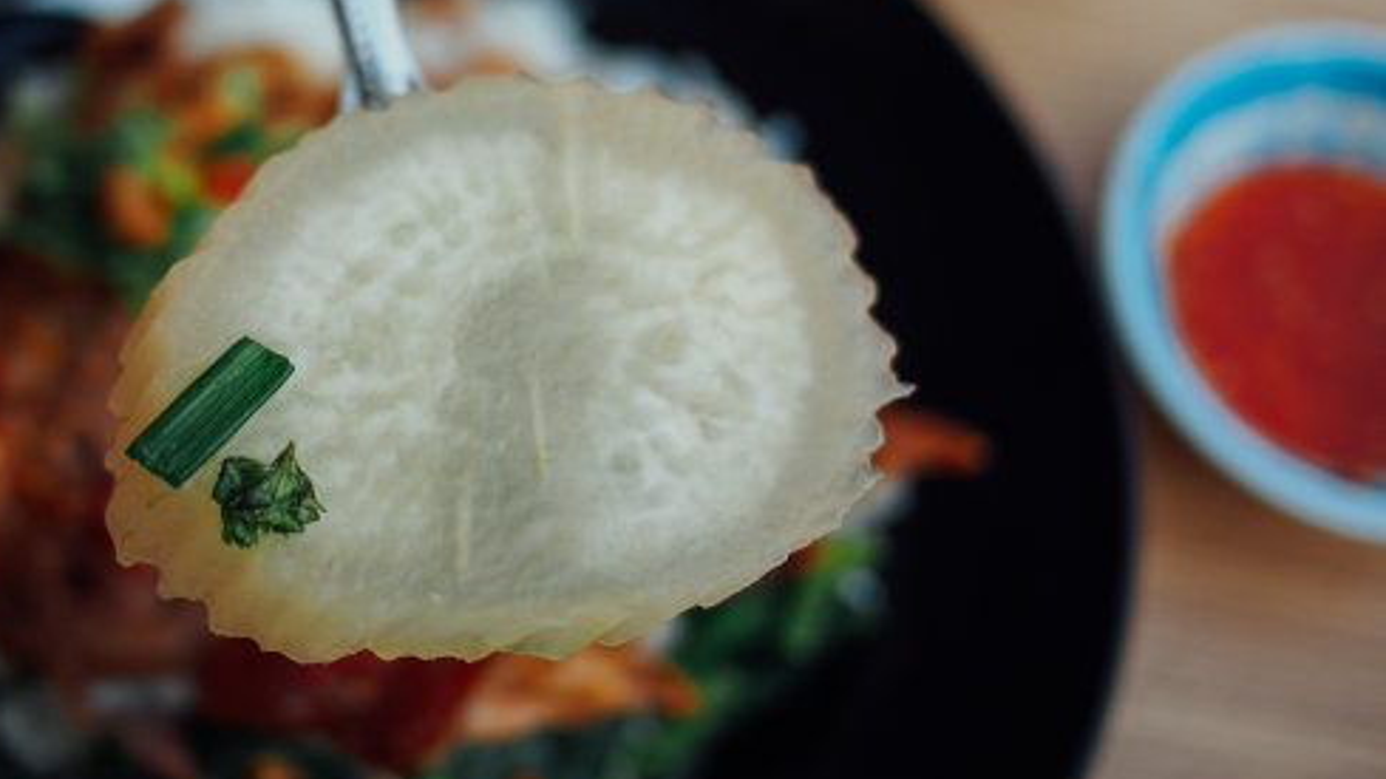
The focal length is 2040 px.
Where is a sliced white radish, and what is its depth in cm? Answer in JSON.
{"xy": [517, 372], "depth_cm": 15.4}
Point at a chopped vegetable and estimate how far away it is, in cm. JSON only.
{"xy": [211, 412], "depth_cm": 14.9}
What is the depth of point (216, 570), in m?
0.150
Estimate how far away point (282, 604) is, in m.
0.149
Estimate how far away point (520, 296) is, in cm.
15.6
